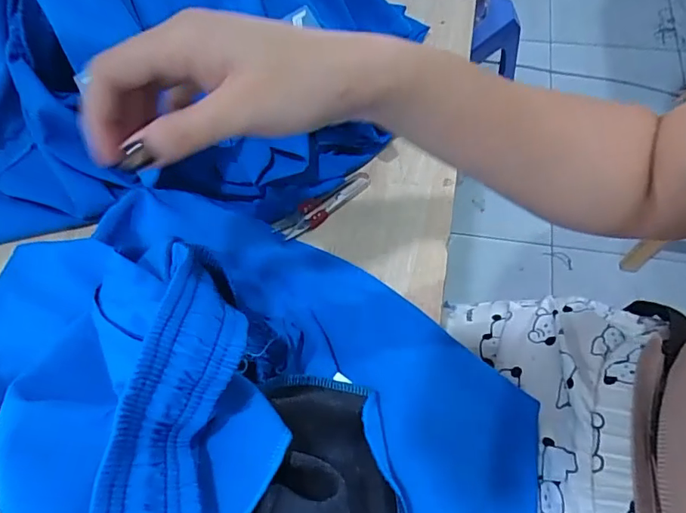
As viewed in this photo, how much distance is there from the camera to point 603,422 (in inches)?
12.62

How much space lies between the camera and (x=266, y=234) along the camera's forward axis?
441 mm

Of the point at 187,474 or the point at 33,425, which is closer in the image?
the point at 187,474

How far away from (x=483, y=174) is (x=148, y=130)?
190 millimetres

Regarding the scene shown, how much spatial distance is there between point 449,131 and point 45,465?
0.974 feet

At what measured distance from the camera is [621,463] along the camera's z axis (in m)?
0.30

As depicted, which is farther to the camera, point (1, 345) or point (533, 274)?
point (533, 274)

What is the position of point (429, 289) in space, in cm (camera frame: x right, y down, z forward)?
(7.4, 2.8, 42.6)

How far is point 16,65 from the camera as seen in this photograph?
0.38 metres

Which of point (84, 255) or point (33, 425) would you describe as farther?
point (84, 255)

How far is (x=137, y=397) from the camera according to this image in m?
0.22

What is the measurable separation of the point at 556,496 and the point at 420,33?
18.36 inches

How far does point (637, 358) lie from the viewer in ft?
1.17

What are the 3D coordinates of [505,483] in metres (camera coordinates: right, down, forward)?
(0.106, 0.148, 0.327)

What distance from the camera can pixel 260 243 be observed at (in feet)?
1.40

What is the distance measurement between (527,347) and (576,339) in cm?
3.9

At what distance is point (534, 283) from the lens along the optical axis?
1.28 m

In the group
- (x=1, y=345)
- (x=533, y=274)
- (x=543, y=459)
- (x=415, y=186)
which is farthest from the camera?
(x=533, y=274)

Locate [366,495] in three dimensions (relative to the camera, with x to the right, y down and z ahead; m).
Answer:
(0.013, 0.139, 0.291)

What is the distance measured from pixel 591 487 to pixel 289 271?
0.26 meters

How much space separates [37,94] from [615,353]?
48.4 centimetres

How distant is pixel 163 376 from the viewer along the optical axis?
0.23 metres

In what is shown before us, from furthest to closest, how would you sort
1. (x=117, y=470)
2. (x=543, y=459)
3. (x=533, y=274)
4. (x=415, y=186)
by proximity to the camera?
(x=533, y=274), (x=415, y=186), (x=543, y=459), (x=117, y=470)
